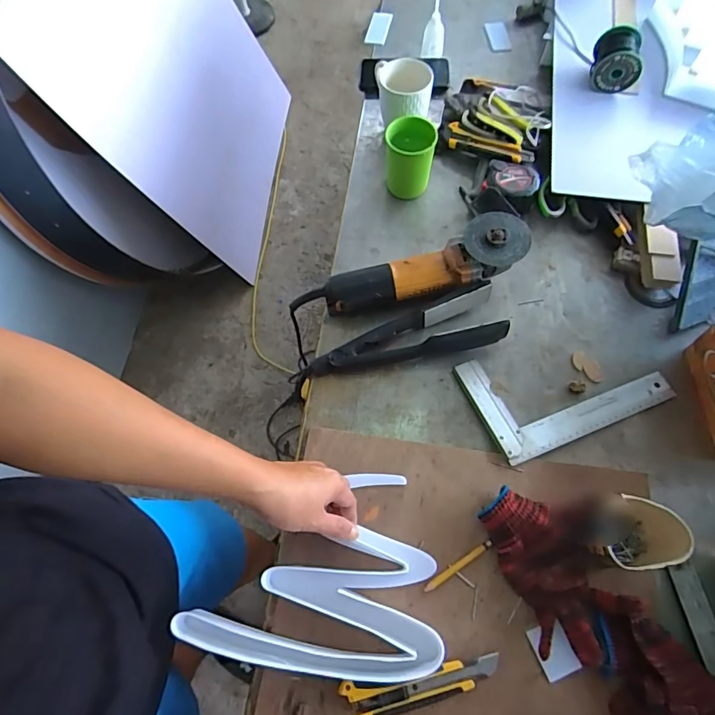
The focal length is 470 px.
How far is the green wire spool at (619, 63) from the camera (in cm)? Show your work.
Edge pixels: (616, 26), (616, 93)
Real size across the view ≈ 11.0 cm
Size in the image = 93 - 26 = 67 px
Depth = focal length · real size / size in the image = 470 · 11.0 / 67 = 77.2 cm
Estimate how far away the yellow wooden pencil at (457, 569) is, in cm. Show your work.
Edge pixels: (424, 590), (491, 543)
Real size across the view ≈ 9.4 cm
Size in the image = √((491 - 424)² + (590 - 543)²) = 82 px
Depth = focal length · real size / size in the image = 470 · 9.4 / 82 = 53.9 cm
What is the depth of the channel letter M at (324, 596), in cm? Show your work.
Edge pixels: (171, 626), (445, 645)
Real size across the view ≈ 30.9 cm
Size in the image = √((445 - 171)² + (645 - 626)²) = 275 px
Depth = focal length · real size / size in the image = 470 · 30.9 / 275 = 52.8 cm
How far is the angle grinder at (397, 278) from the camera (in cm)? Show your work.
Edge pixels: (294, 313), (520, 219)
Real size across the view ≈ 34.4 cm
Size in the image = √((520 - 294)² + (313 - 219)²) = 245 px
Depth = focal length · real size / size in the image = 470 · 34.4 / 245 = 66.0 cm
